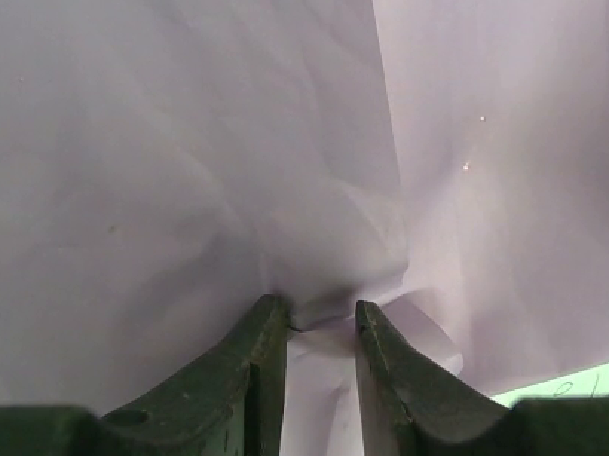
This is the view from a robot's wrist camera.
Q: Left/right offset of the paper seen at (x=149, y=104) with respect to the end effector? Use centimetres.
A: 4 cm left
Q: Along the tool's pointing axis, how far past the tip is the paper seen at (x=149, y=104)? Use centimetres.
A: 2 cm
